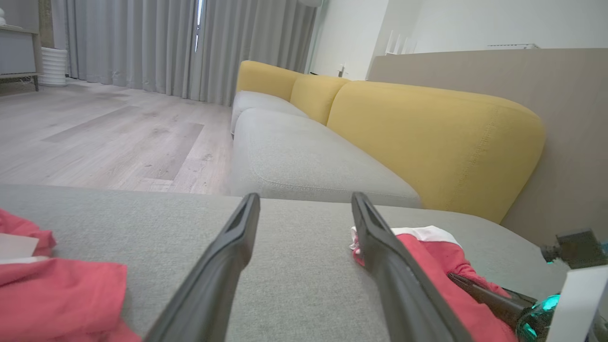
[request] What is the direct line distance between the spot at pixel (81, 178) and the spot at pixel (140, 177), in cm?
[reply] Estimated: 21.3 cm.
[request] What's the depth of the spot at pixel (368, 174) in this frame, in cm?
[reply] Looks like 72.0 cm.
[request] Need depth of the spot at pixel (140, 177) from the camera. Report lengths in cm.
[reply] 104.4 cm from the camera.
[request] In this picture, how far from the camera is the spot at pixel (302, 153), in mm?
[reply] It's 717 mm away.
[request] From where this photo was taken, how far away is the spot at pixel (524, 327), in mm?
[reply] Roughly 199 mm.
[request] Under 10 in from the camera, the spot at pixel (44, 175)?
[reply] No.
